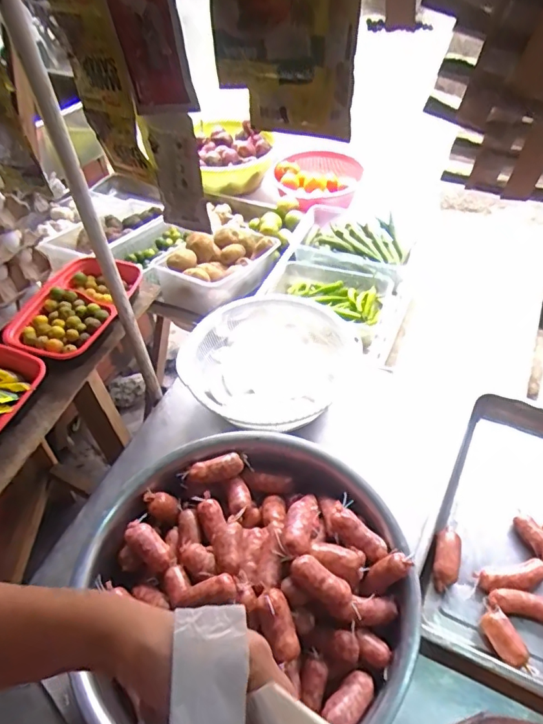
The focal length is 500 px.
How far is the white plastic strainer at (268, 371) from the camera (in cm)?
82.9
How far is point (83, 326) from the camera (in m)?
0.756
